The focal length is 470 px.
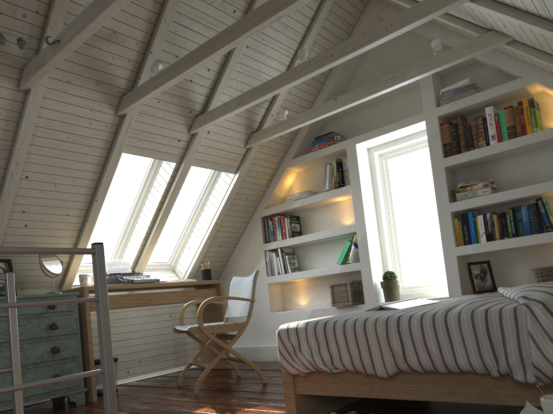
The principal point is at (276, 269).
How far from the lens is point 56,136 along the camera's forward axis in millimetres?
2946

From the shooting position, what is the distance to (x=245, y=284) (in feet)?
11.6

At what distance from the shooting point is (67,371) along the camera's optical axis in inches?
124

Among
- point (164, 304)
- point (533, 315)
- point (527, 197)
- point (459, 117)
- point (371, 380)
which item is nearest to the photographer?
point (533, 315)

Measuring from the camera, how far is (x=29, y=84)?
8.51ft

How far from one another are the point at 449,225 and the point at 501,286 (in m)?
0.57

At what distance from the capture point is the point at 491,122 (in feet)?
10.7

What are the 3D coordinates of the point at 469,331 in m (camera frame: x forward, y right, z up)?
(1.52, 0.62, -0.20)

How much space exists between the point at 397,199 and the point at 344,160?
0.57 m

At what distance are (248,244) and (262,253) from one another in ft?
0.68

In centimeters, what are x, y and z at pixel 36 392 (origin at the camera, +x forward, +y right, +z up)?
(298, -150, -78)

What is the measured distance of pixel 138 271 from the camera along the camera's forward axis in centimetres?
413

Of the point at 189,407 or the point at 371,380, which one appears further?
the point at 189,407

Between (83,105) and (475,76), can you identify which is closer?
(83,105)

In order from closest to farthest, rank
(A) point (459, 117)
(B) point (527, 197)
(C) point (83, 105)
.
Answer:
(C) point (83, 105) < (B) point (527, 197) < (A) point (459, 117)

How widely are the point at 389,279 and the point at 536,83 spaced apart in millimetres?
1676

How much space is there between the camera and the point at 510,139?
3.17m

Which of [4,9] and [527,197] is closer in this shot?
[4,9]

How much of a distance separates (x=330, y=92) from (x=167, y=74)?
1806 millimetres

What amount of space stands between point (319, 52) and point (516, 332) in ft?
10.3

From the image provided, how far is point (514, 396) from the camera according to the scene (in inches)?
59.1

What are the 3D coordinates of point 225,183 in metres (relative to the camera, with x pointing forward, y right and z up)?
(4.24, -0.46, 0.76)

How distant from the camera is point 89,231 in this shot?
3.53 m
